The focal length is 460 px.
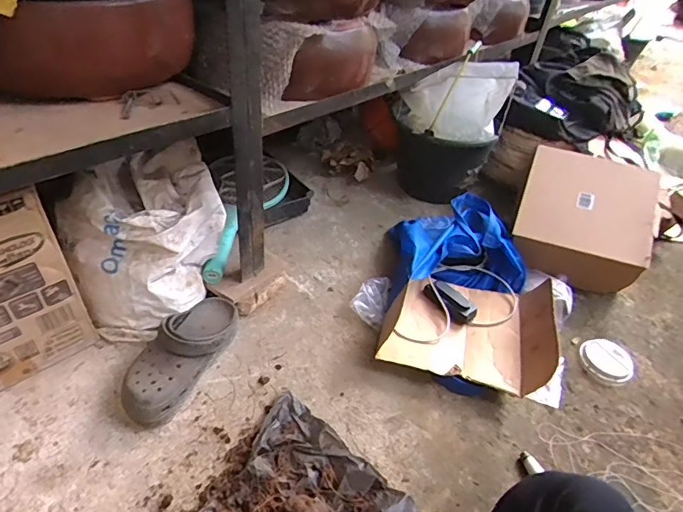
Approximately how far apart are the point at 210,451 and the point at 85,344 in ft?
0.942

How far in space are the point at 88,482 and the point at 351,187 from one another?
88.2 cm

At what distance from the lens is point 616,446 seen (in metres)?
0.744

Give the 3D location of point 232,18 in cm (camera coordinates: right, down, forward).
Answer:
(-13.8, -30.1, 58.6)

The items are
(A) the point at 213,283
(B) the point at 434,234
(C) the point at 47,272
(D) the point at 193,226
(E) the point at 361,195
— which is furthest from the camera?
(E) the point at 361,195

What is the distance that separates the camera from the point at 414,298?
912 mm

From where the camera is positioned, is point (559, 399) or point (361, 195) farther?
point (361, 195)

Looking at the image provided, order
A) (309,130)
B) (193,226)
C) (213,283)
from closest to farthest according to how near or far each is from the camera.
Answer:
1. (193,226)
2. (213,283)
3. (309,130)

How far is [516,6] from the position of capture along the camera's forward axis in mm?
1394

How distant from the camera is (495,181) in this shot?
4.194 feet

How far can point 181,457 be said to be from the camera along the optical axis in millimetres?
658

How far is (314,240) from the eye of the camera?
1063 mm

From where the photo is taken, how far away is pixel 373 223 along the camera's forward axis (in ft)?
3.755

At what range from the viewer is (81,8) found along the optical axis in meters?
0.626

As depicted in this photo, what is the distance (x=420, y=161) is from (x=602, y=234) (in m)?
0.459

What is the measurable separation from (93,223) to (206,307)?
23.1 centimetres

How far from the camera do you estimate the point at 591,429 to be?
76.1 centimetres

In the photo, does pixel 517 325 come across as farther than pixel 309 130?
No

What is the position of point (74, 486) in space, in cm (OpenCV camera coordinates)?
(-35.7, 30.9, 62.0)

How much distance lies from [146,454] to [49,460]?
0.128m

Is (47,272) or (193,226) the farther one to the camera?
(193,226)

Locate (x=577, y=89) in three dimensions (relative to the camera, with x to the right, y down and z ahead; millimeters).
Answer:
(659, -466, 1300)

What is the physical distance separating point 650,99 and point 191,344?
5.348ft
